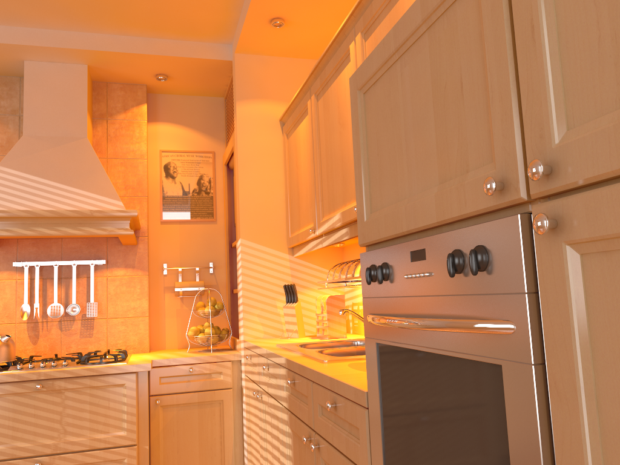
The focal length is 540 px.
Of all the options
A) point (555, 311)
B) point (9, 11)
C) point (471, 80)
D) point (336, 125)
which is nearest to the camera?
point (555, 311)

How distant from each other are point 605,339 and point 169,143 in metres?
3.41

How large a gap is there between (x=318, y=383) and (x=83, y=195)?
75.9 inches

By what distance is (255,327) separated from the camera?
296cm

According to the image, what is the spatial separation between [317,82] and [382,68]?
139cm

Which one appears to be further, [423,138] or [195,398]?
[195,398]

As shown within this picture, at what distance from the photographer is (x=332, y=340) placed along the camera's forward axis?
249 cm

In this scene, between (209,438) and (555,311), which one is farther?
(209,438)

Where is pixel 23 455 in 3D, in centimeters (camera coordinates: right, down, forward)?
(-135, 105, 253)

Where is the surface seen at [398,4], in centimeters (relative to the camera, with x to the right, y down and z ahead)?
(27, -71, 166)

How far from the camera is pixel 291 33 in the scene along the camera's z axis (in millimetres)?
2923

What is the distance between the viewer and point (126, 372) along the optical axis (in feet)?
8.81

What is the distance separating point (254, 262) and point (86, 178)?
3.38 ft

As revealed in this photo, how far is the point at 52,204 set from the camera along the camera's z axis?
111 inches

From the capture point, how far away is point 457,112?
0.85 m

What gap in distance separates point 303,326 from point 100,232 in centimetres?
118

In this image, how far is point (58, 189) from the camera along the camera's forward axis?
2.88 m

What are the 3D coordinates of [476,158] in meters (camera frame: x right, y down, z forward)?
(0.25, -0.11, 0.80)

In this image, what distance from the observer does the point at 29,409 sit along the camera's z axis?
2.57 metres

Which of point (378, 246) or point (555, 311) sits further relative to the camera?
point (378, 246)

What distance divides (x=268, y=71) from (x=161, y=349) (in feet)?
6.16

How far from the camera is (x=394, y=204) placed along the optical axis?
1.07m

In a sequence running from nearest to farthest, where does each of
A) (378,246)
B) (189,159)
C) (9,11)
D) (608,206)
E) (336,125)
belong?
1. (608,206)
2. (378,246)
3. (336,125)
4. (9,11)
5. (189,159)
